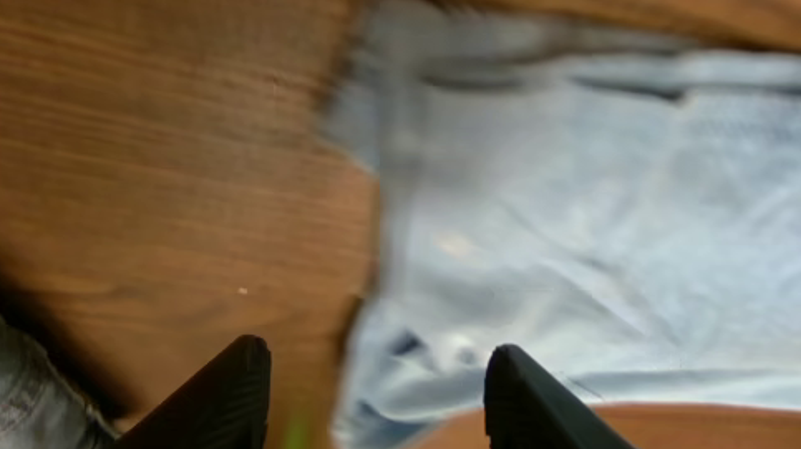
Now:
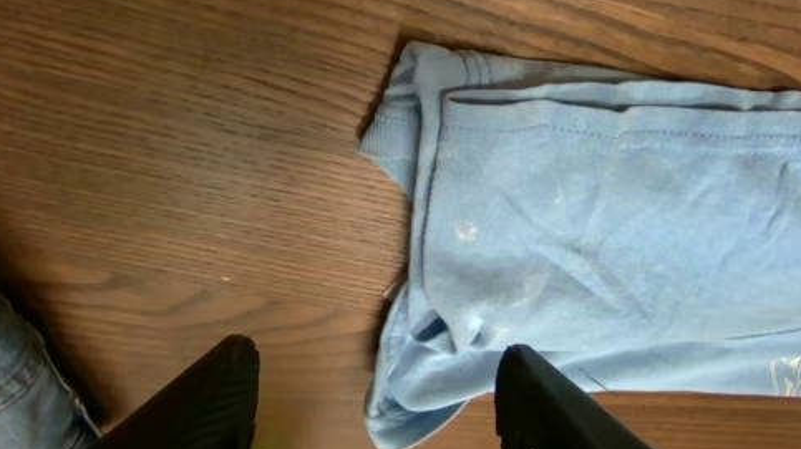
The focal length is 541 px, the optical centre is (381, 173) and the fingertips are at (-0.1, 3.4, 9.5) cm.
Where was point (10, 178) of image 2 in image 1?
out of view
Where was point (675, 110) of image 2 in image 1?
[755, 98]
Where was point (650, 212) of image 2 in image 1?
[699, 226]
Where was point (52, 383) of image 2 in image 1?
[59, 397]
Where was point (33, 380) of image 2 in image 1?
[35, 401]
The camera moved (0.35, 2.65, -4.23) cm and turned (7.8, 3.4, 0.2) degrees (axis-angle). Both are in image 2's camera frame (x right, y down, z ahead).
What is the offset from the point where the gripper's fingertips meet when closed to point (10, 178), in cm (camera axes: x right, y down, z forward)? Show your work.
In image 1: out of view, so can't triangulate
Depth ~ 20.6 cm
Right of the camera ~ -14.3 cm
Down from the camera ~ 0.2 cm
From the fingertips = (right, down, depth) - fingertips = (-14.3, 0.2, 20.6) - (-0.1, 3.4, 9.5) = (-14.2, -3.2, 11.1) cm
Between the fingers? no
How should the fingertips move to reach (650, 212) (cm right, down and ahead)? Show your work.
In image 1: (699, 226)
Lens distortion: small
With the camera's turn undone = (699, 226) rotated by (-7.8, -3.4, -0.2) degrees = (664, 298)
Shift in y = 298 - 212 = 86 px
Pixels from centre = 298 - 173 = 125 px
Depth = (focal length * move down - pixels from centre * move ahead) / shift = (541 * 2.65 - 125 * (-4.23)) / 86 = (1433.65 - (-528.75)) / 86 = 1962.4 / 86 = 22.8 cm
Right of the camera ~ 11.5 cm
Down from the camera ~ 1.7 cm
From the fingertips = (right, down, depth) - fingertips = (11.5, 1.7, 22.8) - (-0.1, 3.4, 9.5) = (11.6, -1.7, 13.3) cm
Between the fingers? no
